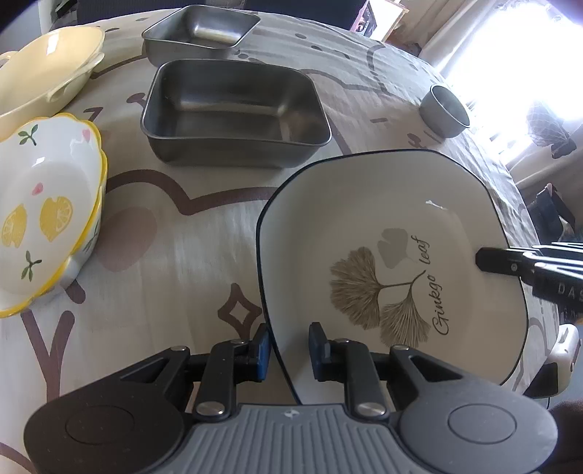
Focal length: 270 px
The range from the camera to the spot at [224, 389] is 6.7 centimetres.
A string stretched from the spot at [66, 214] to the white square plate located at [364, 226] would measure 21.6 centimetres.
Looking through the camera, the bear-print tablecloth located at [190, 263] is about 17.0 centimetres away.
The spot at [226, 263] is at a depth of 17.8 centimetres.
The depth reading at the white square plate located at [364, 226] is 18.8 centimetres.
